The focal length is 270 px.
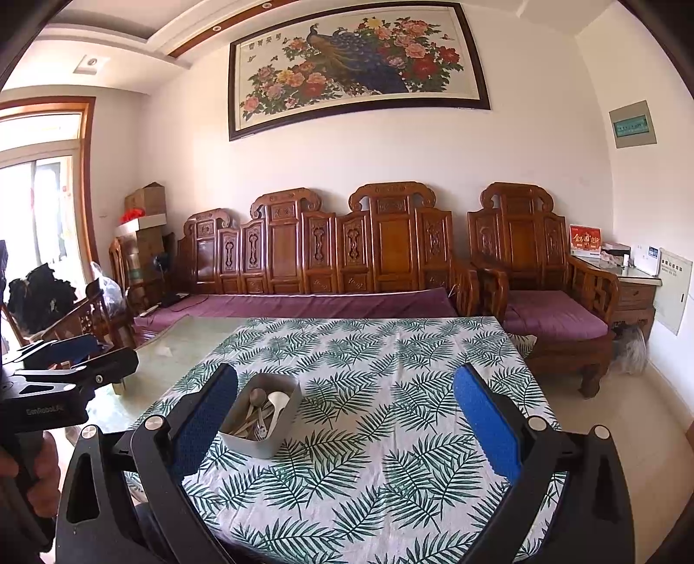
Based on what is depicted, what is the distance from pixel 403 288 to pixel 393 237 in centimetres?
30.4

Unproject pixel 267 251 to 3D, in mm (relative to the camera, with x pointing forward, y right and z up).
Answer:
(1742, -527, 281)

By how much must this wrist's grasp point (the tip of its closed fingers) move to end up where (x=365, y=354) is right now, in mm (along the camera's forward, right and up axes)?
(616, 57, -139)

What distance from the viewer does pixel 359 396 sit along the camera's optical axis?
1.888 feet

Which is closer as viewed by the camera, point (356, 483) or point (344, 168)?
point (356, 483)

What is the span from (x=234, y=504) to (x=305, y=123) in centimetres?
190.4

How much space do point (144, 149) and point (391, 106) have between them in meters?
2.362

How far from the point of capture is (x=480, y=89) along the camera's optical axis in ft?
3.798

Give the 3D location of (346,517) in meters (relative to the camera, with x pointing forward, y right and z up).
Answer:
(0.295, 0.001, -0.334)

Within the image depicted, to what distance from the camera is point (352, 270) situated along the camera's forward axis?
1610mm

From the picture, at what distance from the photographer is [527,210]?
51.26 inches

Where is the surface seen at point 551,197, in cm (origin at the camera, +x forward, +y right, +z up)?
(123.5, 129.5, 60.0)

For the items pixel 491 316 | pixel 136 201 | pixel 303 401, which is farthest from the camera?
pixel 136 201

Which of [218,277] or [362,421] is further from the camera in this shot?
[218,277]

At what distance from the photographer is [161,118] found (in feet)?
5.533

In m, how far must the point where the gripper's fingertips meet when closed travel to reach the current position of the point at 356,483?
0.358

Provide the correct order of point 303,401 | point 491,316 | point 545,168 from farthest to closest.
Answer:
point 545,168 → point 491,316 → point 303,401

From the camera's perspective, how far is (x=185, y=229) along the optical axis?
1901 mm

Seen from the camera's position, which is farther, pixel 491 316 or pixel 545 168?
pixel 545 168

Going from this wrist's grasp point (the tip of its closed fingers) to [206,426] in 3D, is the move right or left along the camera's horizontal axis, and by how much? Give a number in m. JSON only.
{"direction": "left", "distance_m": 0.055}

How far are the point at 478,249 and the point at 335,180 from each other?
981mm

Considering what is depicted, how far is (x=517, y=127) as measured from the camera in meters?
1.195

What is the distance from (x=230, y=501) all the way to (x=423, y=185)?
1.627 metres

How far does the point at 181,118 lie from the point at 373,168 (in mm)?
1803

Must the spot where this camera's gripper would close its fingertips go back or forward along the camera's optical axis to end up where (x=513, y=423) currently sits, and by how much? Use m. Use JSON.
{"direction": "back", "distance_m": 0.060}

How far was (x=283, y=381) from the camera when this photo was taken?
595mm

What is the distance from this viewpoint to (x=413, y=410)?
512 mm
